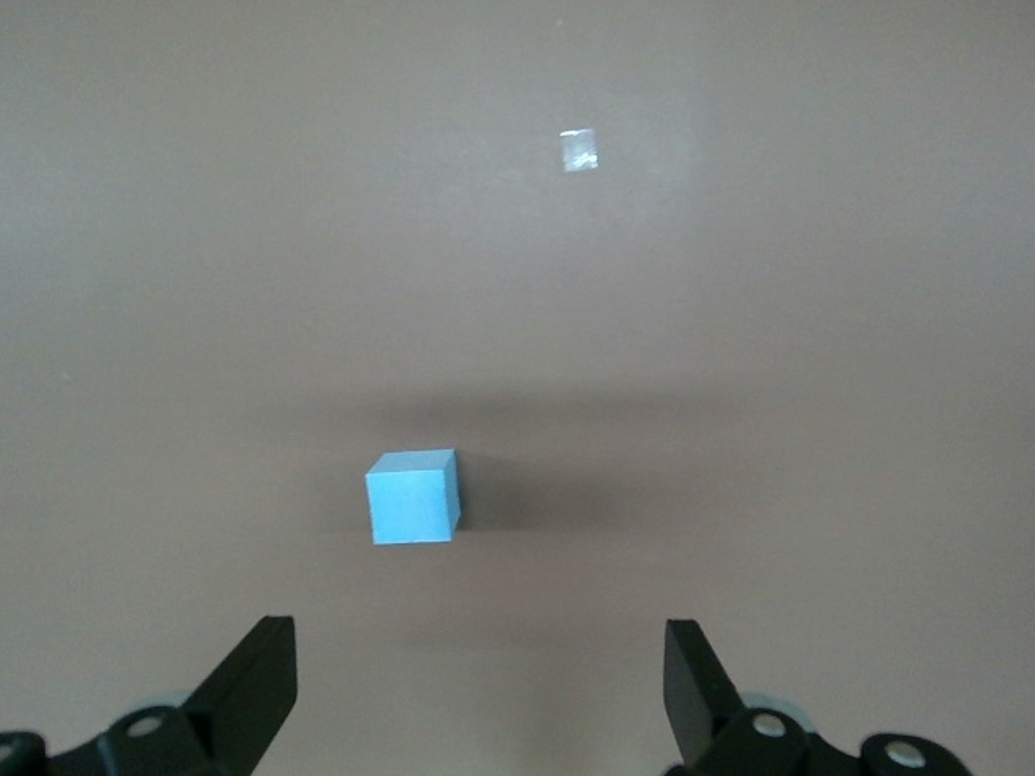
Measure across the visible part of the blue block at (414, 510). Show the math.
Actual size ≈ 7.7 cm
Edges: (410, 451), (417, 543)
Size in the image = √((417 - 410)² + (543 - 451)²) = 92 px
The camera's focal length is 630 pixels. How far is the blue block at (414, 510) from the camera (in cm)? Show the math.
Distance from the camera = focal length × actual size / size in the image = 630 × 7.7 / 92 = 52.7 cm
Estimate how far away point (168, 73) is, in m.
0.487
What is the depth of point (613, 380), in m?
0.524
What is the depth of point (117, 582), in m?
0.578
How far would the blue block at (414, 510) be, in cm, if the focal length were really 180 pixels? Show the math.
Distance from the camera = focal length × actual size / size in the image = 180 × 7.7 / 92 = 15.1 cm
